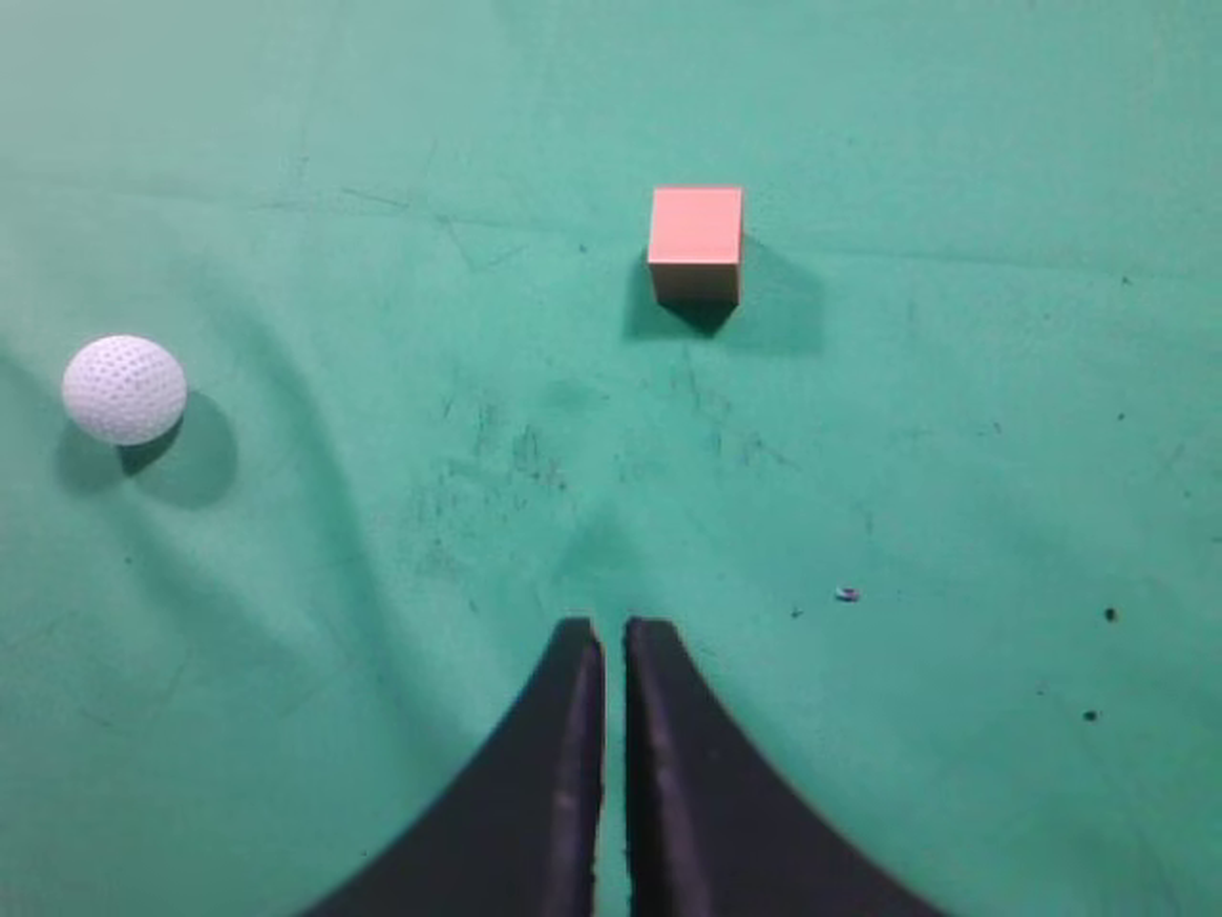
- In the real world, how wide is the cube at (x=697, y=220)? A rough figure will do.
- The breadth of the cube at (x=697, y=220) is about 3 centimeters.
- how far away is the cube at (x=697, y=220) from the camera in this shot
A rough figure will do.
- Looking through the camera, the cube at (x=697, y=220) is about 32 centimeters away.
